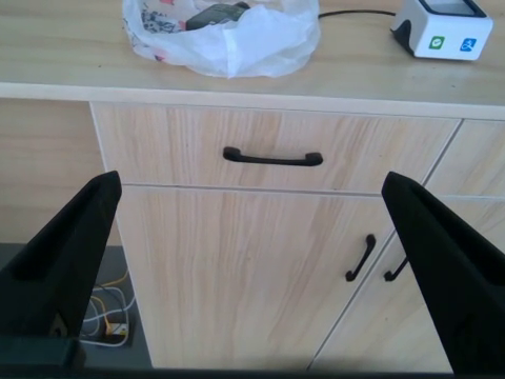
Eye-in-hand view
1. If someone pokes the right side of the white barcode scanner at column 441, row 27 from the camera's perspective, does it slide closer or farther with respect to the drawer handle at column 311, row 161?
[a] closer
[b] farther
[a]
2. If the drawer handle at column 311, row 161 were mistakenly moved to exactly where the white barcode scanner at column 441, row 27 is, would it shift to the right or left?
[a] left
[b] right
[b]
